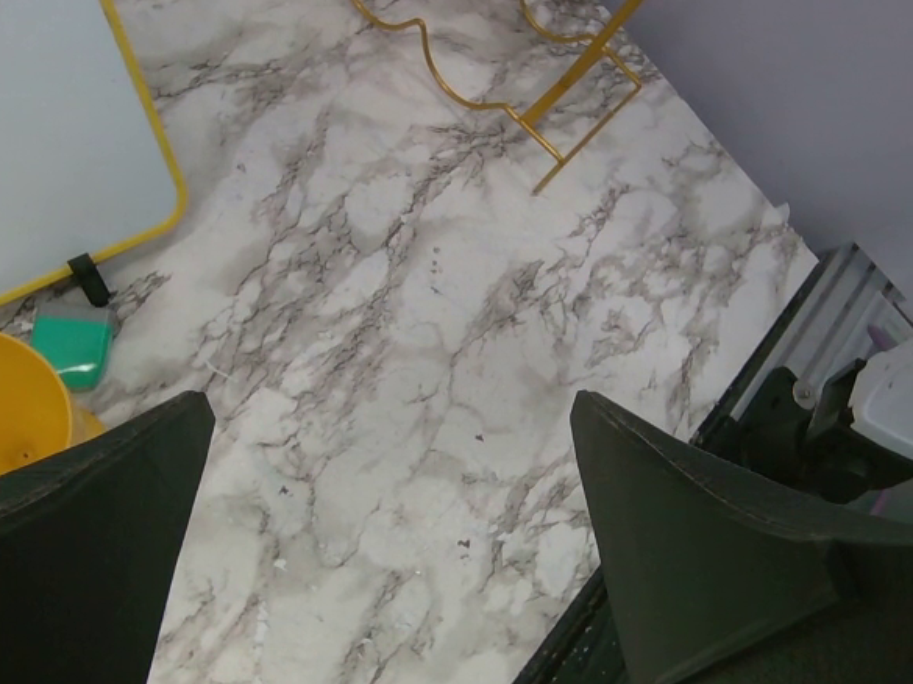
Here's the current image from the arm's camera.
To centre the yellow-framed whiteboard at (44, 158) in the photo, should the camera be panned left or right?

Left

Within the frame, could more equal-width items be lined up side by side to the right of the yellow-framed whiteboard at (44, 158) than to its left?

Yes

